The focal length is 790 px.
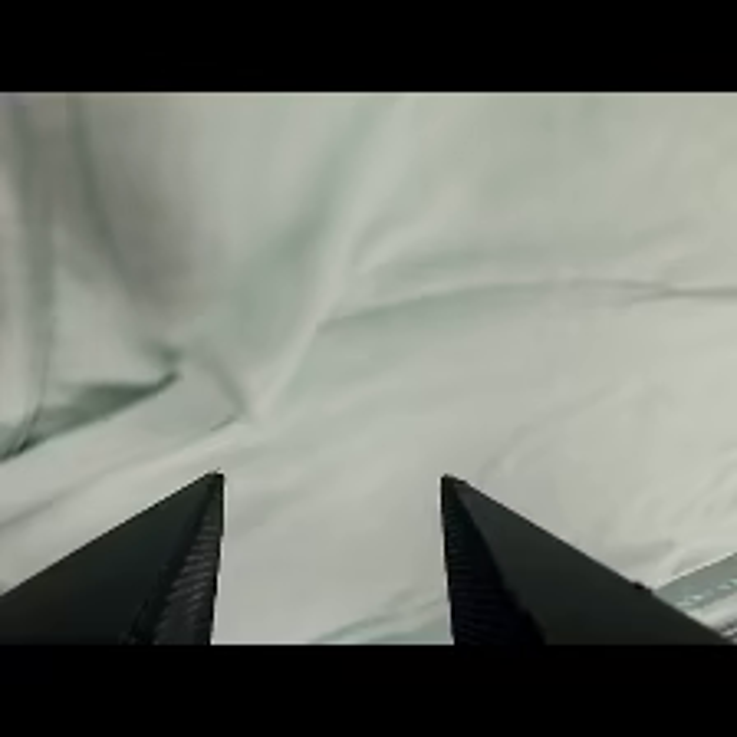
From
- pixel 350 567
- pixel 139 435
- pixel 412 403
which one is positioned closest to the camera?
pixel 139 435

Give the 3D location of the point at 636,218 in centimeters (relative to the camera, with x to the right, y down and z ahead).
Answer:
(9.1, -5.1, 24.7)

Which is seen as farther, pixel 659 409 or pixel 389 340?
pixel 659 409

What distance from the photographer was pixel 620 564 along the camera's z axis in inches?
16.47

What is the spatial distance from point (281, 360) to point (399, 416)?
0.057 m

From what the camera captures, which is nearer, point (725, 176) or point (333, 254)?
point (333, 254)

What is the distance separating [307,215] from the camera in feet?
0.642

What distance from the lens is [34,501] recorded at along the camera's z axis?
22.5 cm

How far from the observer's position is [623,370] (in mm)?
302

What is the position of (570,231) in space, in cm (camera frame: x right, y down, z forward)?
(6.9, -4.5, 23.9)

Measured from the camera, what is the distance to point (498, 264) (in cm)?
23.5

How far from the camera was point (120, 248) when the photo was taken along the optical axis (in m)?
0.181

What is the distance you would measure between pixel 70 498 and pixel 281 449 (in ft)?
0.212

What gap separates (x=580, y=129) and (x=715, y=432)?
211mm

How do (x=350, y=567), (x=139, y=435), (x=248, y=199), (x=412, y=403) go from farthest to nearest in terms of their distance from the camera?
(x=350, y=567) → (x=412, y=403) → (x=139, y=435) → (x=248, y=199)

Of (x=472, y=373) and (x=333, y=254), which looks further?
(x=472, y=373)

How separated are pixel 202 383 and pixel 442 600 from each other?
0.634ft

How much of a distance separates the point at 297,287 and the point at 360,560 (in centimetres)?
14.3

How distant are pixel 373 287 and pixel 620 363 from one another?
0.124 m

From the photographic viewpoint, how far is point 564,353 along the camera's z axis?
0.917ft

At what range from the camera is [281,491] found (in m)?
0.266

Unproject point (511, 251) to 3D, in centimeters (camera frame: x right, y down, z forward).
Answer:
(5.0, -3.8, 23.4)

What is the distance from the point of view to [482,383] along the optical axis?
27.2 centimetres
